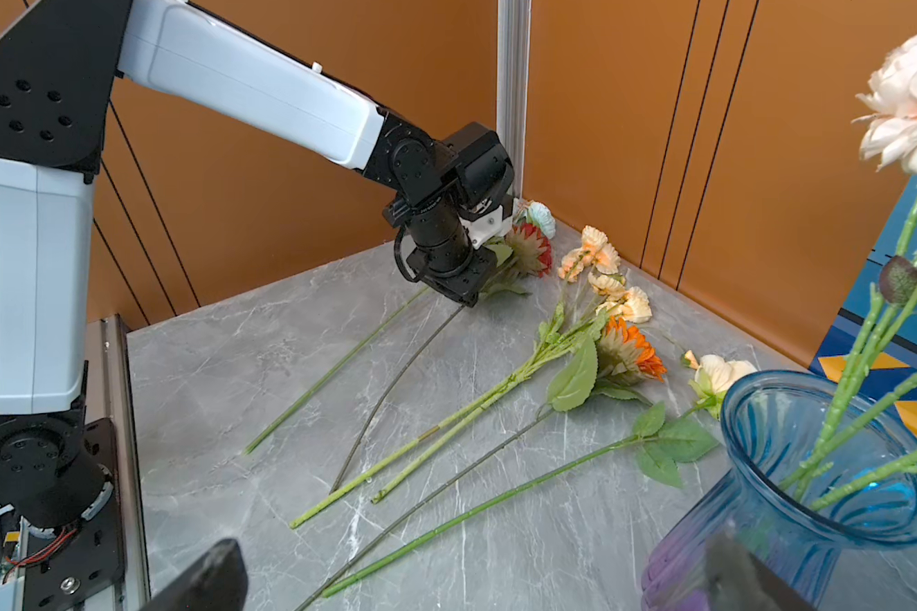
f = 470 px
**Is the vase beyond where the jaws end up after a 8 centimetres advance along their pointing direction?**
Yes

**How far to the left or right of where the gripper is pointing is the vase?**
Right: 18.0 centimetres

